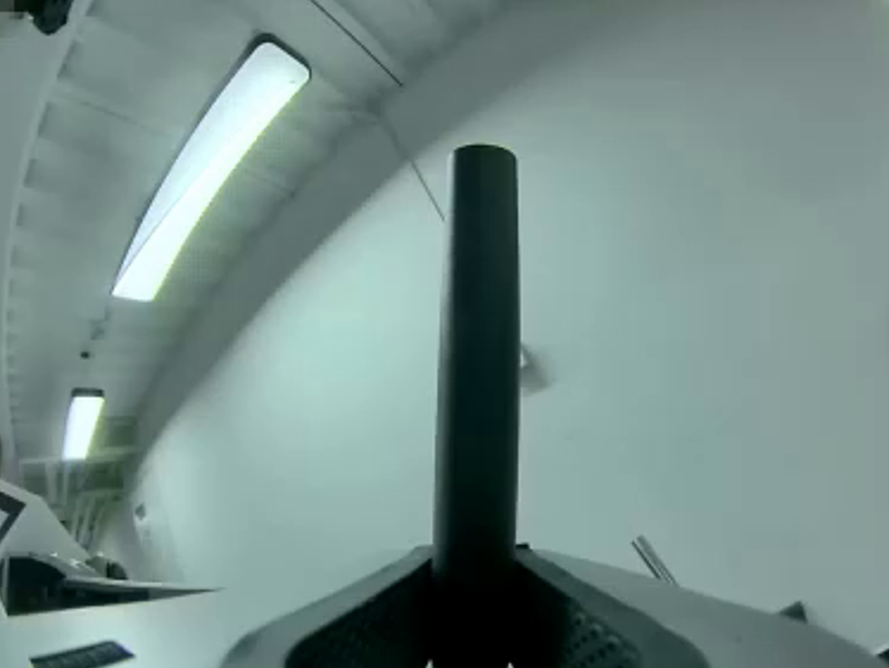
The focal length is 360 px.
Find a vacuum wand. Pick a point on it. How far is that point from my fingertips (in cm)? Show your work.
Where the fingertips would meet: pixel (454, 532), depth ≈ 10.7 cm
Vacuum wand: pixel (478, 353), depth ≈ 9.3 cm
Ahead = object depth - fingertip depth = 9.3 - 10.7 = -1.4 cm
Right of the fingertips ≈ 0.7 cm
Down from the fingertips ≈ -5.6 cm
Distance = √(ahead² + right² + down²) = √((-1.4)² + 0.7² + (-5.6)²) = 5.8 cm
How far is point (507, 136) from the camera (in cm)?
107.6
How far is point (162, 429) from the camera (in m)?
2.123
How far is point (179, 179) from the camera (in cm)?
87.6
